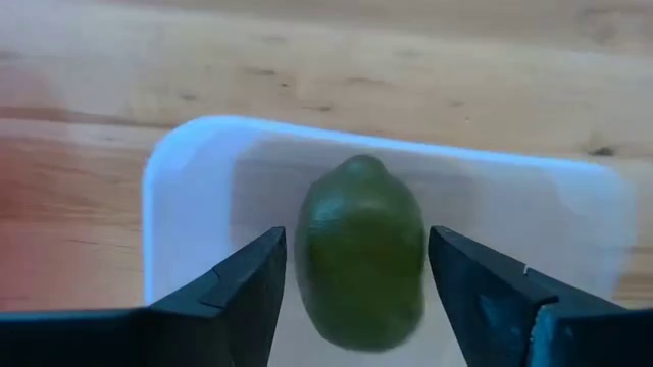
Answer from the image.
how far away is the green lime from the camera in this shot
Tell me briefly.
Somewhere near 10.3 centimetres.
